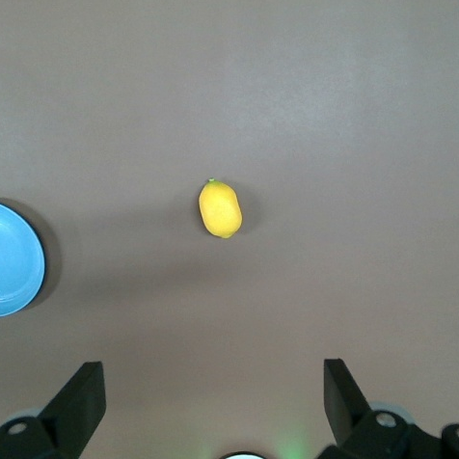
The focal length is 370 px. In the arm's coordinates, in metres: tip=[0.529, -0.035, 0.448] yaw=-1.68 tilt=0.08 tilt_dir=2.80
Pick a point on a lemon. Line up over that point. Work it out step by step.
Lemon: at (219, 205)
Spot straight below the gripper: (234, 216)
Offset right in the image ≈ -0.022 m
Offset up in the image ≈ 0.017 m
Image right, in the arm's axes = (cos(yaw), sin(yaw)) = (cos(-1.68), sin(-1.68)) = (-0.109, -0.994)
Image up, in the arm's axes = (-sin(yaw), cos(yaw)) = (0.994, -0.109)
Move = offset right * image right + offset up * image up = -0.022 * (-0.109, -0.994) + 0.017 * (0.994, -0.109) = (0.019, 0.020) m
Target = tip + move = (0.529, -0.035) + (0.019, 0.020) = (0.548, -0.015) m
Distance to move = sqrt(0.019^2 + 0.020^2) = 0.028 m
Already lined up (within 0.02 m)? 0.028 >= 0.02, so no
